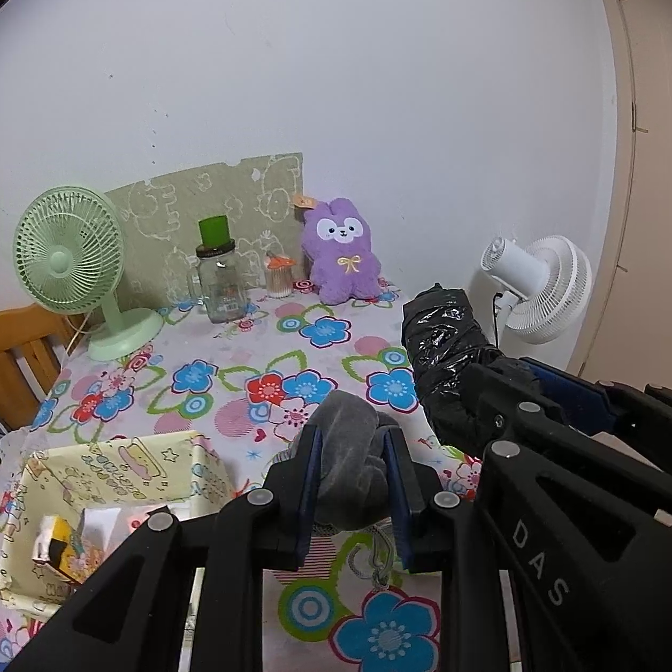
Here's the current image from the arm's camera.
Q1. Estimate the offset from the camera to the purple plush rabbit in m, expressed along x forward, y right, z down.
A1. [0.588, -0.025, -0.210]

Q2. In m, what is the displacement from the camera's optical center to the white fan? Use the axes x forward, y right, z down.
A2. [0.666, 0.467, -0.169]

